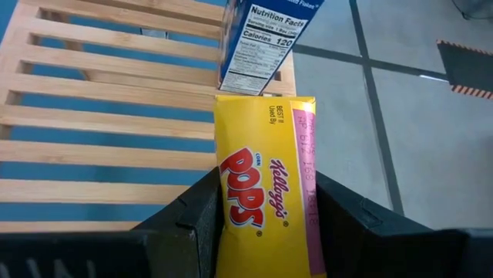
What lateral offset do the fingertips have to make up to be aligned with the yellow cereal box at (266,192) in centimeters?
My estimate is 0.3 cm to the left.
